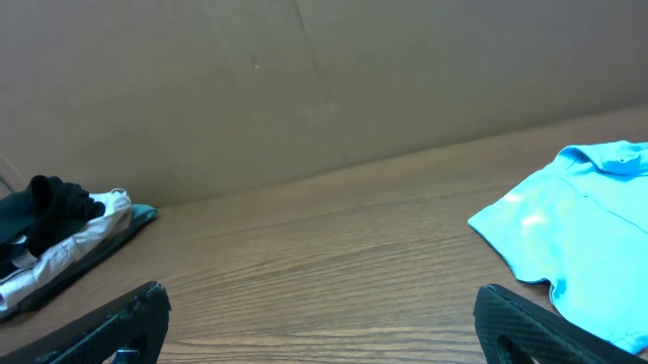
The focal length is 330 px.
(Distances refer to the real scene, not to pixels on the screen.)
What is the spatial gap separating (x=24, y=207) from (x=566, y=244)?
0.798 metres

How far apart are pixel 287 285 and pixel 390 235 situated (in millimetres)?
144

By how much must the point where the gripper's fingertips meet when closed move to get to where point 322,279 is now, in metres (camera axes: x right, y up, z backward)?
(0.002, -0.082, -0.292)

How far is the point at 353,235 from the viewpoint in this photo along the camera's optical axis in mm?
446

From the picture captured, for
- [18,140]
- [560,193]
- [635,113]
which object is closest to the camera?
[560,193]

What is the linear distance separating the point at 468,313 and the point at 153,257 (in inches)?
20.25

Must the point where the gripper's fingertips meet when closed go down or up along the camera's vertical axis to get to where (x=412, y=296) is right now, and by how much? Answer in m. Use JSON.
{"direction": "down", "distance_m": 0.080}

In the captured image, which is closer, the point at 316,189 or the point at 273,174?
the point at 316,189

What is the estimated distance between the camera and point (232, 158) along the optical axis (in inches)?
26.71

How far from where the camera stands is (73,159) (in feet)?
2.462

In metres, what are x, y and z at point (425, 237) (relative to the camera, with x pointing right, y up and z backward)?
(0.126, -0.068, -0.395)

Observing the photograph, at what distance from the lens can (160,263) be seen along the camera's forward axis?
549mm

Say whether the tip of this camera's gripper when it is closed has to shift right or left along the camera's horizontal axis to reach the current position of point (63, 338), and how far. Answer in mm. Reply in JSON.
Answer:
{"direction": "left", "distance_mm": 48}

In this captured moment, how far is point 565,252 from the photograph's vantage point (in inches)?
12.15

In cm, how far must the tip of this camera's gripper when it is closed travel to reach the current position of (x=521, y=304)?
5.1

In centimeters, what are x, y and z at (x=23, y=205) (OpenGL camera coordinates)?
(-52.1, -4.4, -57.0)

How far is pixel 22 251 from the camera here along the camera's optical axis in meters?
0.517

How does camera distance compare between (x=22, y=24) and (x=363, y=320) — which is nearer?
(x=363, y=320)

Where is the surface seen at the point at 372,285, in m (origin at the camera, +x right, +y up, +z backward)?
(0.055, -0.113, -0.354)

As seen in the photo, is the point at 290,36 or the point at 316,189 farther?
the point at 316,189

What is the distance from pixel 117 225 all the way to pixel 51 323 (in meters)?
0.199

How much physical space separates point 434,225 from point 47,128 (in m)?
0.824

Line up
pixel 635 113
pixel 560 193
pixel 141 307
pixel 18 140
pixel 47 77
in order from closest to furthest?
pixel 141 307, pixel 560 193, pixel 635 113, pixel 47 77, pixel 18 140

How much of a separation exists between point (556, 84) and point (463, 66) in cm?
15.3

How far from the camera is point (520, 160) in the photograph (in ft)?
1.568

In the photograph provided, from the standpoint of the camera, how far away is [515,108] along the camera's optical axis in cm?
55.3

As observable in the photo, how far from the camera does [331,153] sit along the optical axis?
64.2 centimetres
